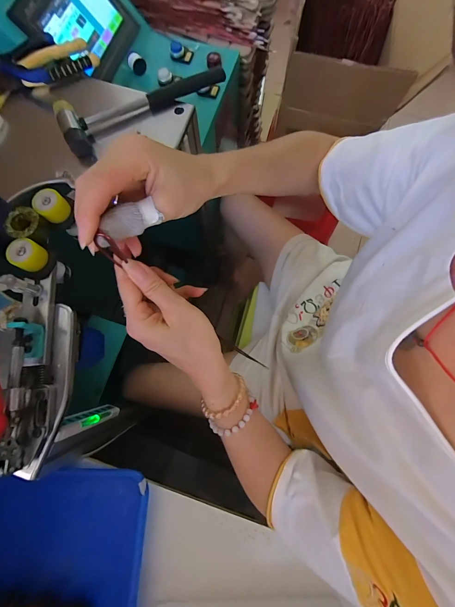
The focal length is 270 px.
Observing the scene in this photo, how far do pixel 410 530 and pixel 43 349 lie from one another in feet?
1.249

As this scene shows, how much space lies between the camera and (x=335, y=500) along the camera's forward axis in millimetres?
253

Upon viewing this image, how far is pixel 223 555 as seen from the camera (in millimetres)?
440

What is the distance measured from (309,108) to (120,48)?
0.393m

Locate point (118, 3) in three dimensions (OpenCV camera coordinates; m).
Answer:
(-0.210, -0.578, 0.520)

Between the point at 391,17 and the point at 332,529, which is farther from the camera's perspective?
the point at 391,17

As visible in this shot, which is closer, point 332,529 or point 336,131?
point 332,529

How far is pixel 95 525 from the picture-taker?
0.490 metres

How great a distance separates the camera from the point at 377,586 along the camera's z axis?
7.77 inches

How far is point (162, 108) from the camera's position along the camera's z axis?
42.3cm

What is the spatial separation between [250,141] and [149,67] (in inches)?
21.74

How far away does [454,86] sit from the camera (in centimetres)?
152.3

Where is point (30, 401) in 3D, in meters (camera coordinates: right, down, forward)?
(-0.221, 0.110, 0.301)

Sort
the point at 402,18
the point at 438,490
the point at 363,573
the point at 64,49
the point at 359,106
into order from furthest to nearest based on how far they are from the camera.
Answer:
the point at 402,18
the point at 359,106
the point at 64,49
the point at 363,573
the point at 438,490

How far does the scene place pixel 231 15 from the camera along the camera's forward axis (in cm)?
60.1

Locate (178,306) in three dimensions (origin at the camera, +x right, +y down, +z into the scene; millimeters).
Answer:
(-44, 3, 243)

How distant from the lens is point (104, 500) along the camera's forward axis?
0.531 m

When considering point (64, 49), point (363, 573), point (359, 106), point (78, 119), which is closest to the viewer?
point (363, 573)

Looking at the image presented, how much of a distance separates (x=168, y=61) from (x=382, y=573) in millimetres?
812

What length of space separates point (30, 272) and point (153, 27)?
0.625 metres

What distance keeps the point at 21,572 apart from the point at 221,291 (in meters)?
0.952

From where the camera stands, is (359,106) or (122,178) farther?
(359,106)

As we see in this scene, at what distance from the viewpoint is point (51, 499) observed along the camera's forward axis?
19.85 inches
